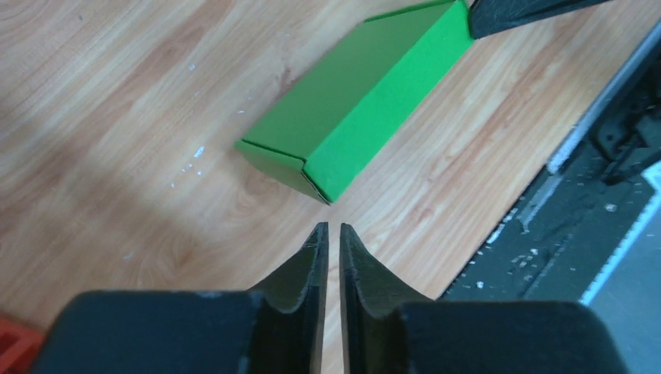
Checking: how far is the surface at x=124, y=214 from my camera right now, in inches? 8.2 inches
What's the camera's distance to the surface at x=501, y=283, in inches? 11.4 inches
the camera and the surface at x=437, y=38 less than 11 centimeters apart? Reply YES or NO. NO
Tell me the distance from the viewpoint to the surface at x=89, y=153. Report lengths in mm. 202 millimeters
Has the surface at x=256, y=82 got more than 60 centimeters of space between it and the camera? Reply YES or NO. NO
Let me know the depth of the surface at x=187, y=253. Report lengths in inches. 8.7 inches
